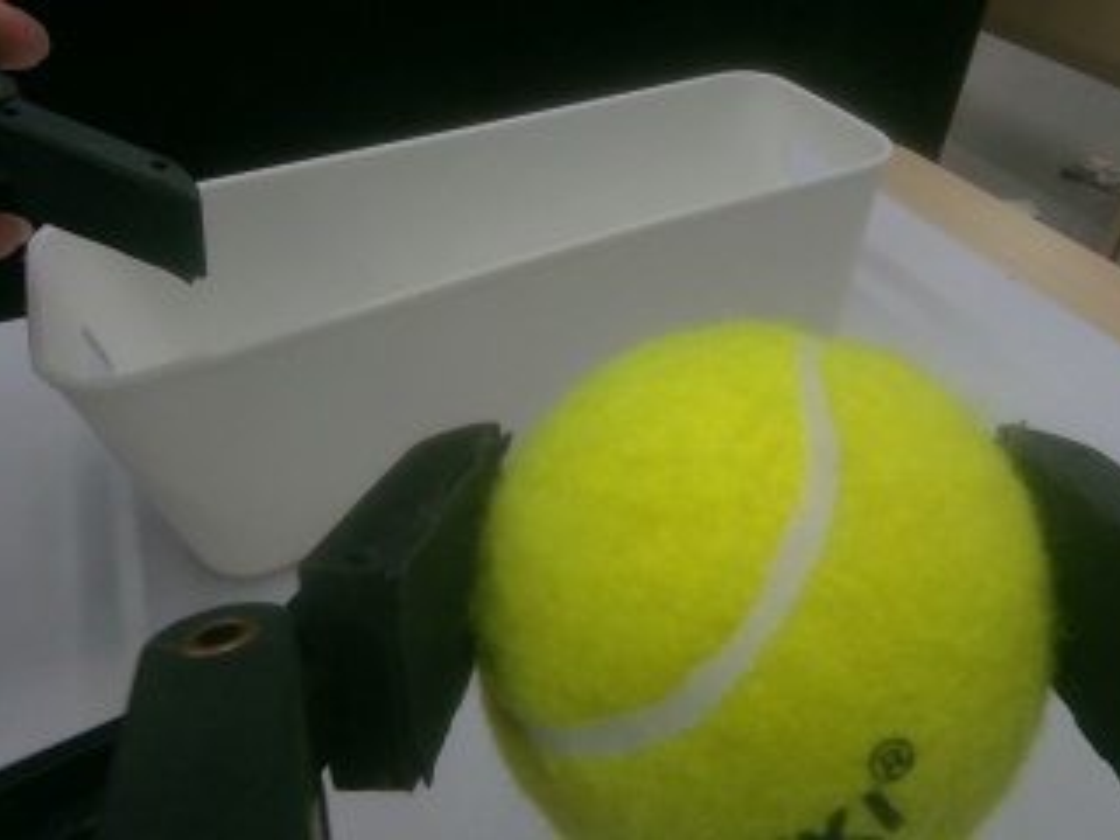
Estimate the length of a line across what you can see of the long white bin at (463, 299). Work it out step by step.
True size ≈ 25.8 cm
Opposite edges: (88, 424), (879, 176)
Size in the image = √((879 - 88)² + (424 - 176)²) = 829 px
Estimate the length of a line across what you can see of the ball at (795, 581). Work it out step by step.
True size ≈ 5.9 cm
Opposite edges: (481, 581), (1048, 581)
Size in the image = 1048 - 481 = 567 px
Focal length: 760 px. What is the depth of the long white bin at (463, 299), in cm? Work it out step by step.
Depth = focal length × true size / size in the image = 760 × 25.8 / 829 = 23.7 cm
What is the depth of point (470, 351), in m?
0.23
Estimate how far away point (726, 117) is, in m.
0.34
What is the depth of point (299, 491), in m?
0.23
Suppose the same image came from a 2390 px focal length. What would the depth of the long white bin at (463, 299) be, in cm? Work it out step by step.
Depth = focal length × true size / size in the image = 2390 × 25.8 / 829 = 74.4 cm
